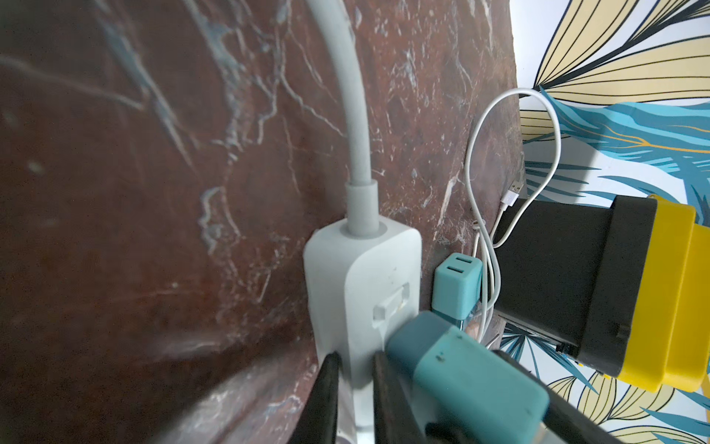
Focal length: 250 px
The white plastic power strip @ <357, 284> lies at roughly 3 inches from the camera.
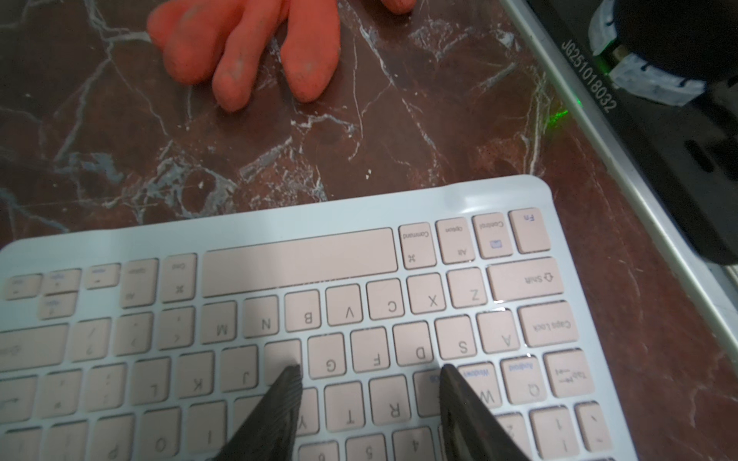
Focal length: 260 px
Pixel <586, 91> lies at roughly 5 inches from the camera.
